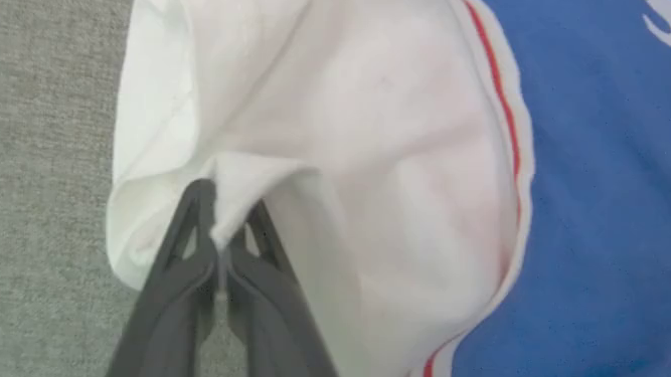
Work out whether the point at (291, 298) or the point at (560, 143) is the more distant one.

point at (560, 143)

The point at (600, 325) — depth in metres? Round it.

0.16

The point at (572, 45) and the point at (343, 204): which of them is farther from the lens?

point at (572, 45)

